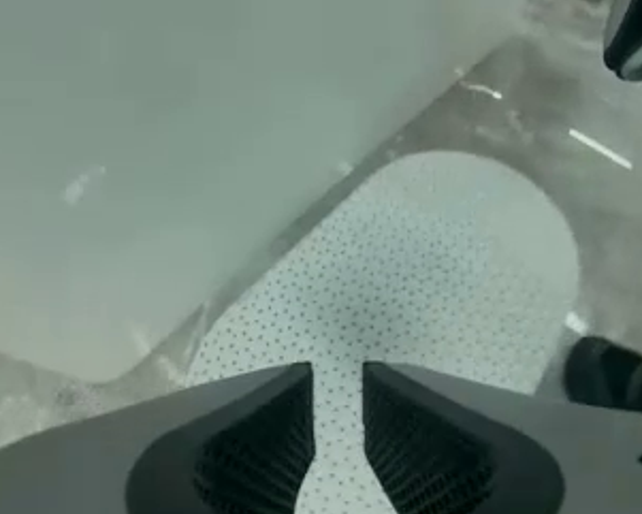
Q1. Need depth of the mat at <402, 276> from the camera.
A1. 45.2 centimetres

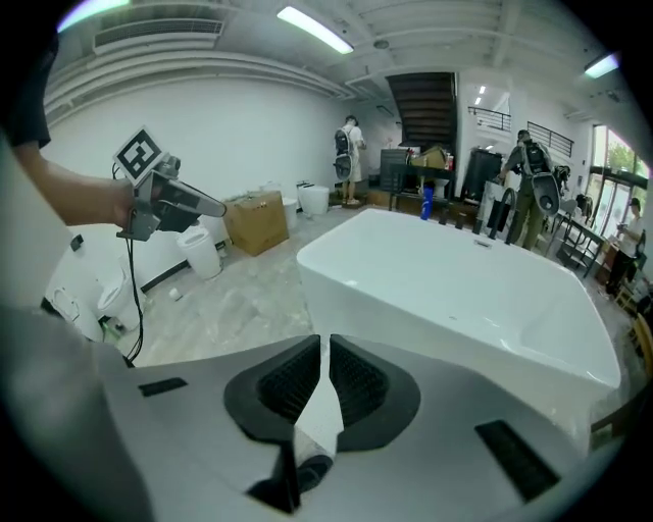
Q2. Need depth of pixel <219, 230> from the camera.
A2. 208.0 centimetres

